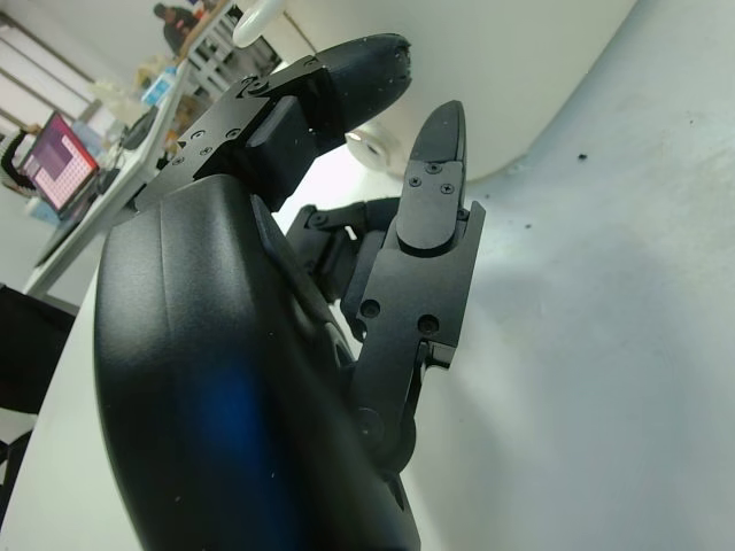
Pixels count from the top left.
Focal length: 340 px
- Tell me which of the spot at pixel (563, 121) and the spot at pixel (229, 341) is more distant from the lens. Format: JSON
- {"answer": "spot at pixel (563, 121)"}
- Is the spot at pixel (673, 458) nearer the camera than the spot at pixel (99, 458), or is it the reverse? Format: JSON
- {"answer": "spot at pixel (673, 458)"}
- Check whether the distance from the camera to the spot at pixel (536, 198) is below 300 mm. Format: JSON
- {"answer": true}
